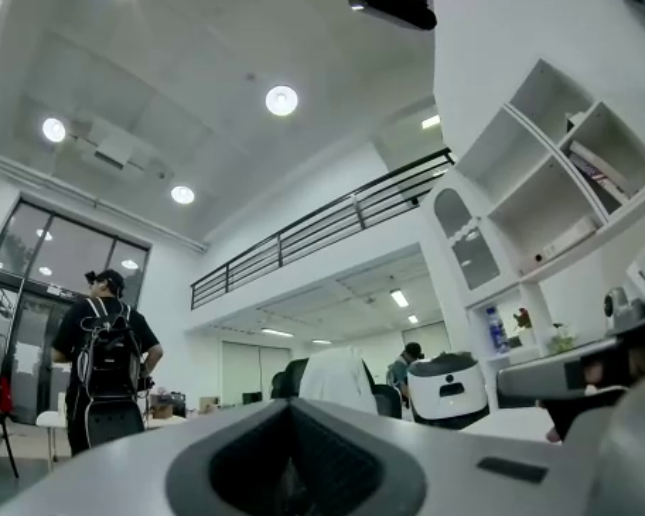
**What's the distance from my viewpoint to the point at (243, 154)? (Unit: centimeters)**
Approximately 457.6 centimeters

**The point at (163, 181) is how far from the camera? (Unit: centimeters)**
Approximately 440.1 centimeters

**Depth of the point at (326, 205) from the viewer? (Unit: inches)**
Approximately 147.1 inches

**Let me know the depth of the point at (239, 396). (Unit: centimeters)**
Approximately 460.5 centimeters

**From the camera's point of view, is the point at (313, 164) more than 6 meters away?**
No

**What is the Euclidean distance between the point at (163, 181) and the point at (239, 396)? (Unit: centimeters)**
Approximately 598.7 centimeters

